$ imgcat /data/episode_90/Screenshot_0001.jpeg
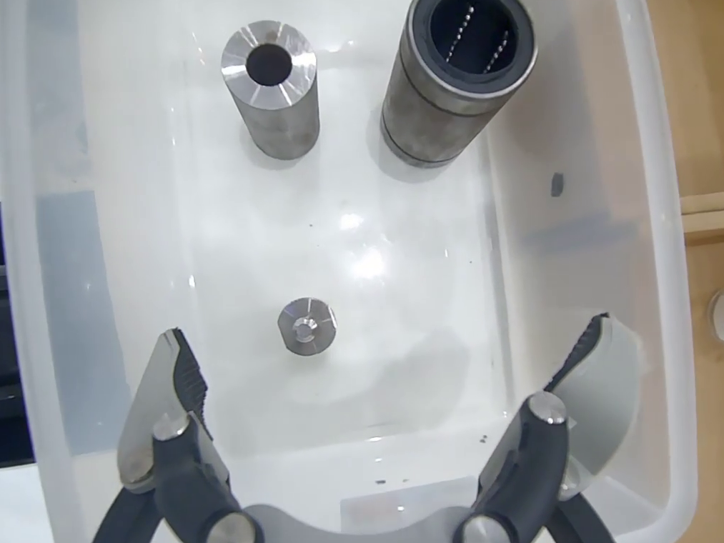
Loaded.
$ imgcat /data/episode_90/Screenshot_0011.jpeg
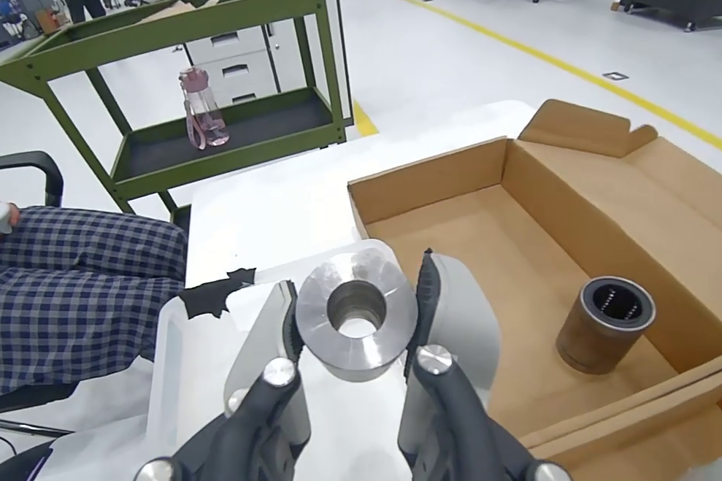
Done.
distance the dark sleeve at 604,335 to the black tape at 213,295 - 30.9 cm
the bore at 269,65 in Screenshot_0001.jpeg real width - 1.8 cm
